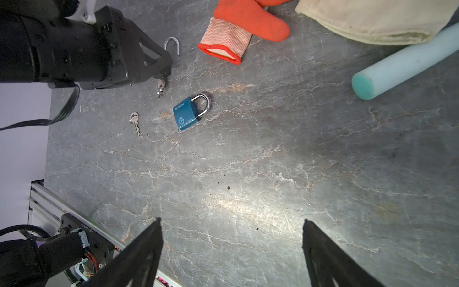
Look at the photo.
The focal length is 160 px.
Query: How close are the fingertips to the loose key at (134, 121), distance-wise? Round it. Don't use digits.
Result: Twenty-nine centimetres
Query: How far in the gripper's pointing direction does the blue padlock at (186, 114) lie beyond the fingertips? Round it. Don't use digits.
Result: Seventeen centimetres
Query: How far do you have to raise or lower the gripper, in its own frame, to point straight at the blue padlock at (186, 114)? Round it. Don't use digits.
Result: One centimetre up
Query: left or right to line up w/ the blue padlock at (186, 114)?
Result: Left
